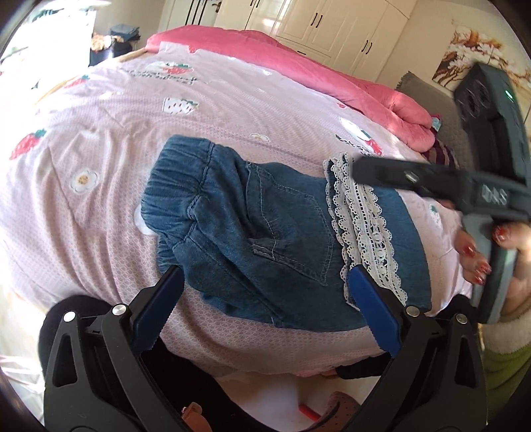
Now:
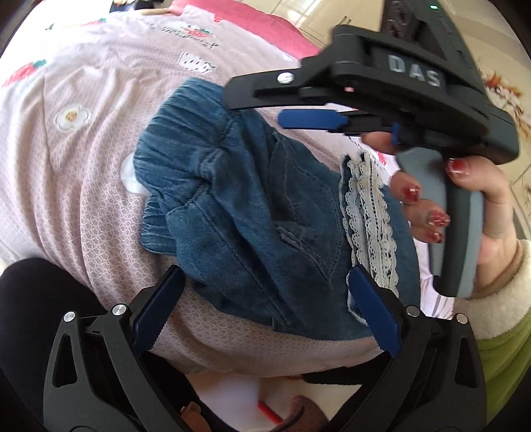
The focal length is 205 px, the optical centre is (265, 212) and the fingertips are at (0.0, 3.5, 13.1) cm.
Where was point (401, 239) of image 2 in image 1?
[397, 227]
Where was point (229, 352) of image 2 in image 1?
[244, 350]
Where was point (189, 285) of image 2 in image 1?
[200, 298]
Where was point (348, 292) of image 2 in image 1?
[345, 286]
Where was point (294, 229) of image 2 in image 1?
[266, 244]
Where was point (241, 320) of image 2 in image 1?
[247, 321]
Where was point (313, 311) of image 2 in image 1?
[300, 306]
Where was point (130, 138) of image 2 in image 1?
[136, 191]
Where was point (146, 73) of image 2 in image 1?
[137, 127]
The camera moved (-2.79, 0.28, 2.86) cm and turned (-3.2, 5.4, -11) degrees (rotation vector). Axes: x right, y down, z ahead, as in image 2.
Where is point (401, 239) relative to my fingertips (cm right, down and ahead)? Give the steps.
Match in image 1: (397, 227)
Lens distortion: too large to triangulate
Depth ~ 23.5 cm
Right of the camera ~ 18.7 cm
Down from the camera ~ 3.7 cm
From the fingertips = (right, down, depth) - fingertips = (18.7, 3.7, 23.5) - (0.0, 3.5, 13.1) = (18.7, 0.2, 10.4) cm
Would the fingertips close on that exact spot? no
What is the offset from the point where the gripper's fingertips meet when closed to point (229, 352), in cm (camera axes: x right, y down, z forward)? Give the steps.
Match in image 1: (244, 350)
Lens distortion: too large to triangulate
Depth ~ 11.7 cm
Right of the camera ~ -2.5 cm
Down from the camera ~ 9.8 cm
From the fingertips = (right, down, depth) - fingertips = (-2.5, 9.8, 11.7) - (0.0, 3.5, 13.1) = (-2.5, 6.3, -1.4) cm
Would the fingertips close on that exact spot? no
